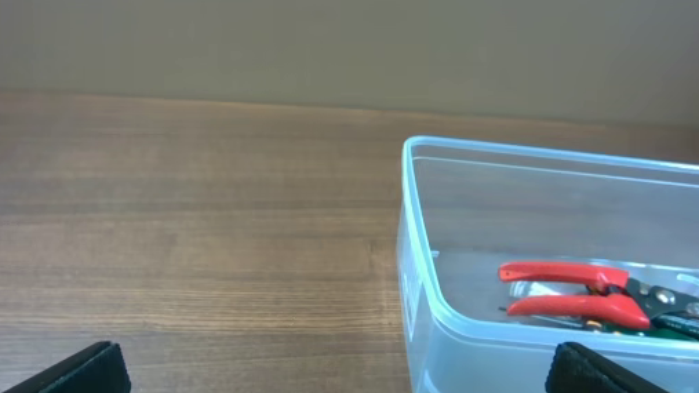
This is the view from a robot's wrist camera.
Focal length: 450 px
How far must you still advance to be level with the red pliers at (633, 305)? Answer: 179 mm
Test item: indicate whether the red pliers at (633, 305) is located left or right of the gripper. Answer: right
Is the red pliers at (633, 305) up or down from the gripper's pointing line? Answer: down
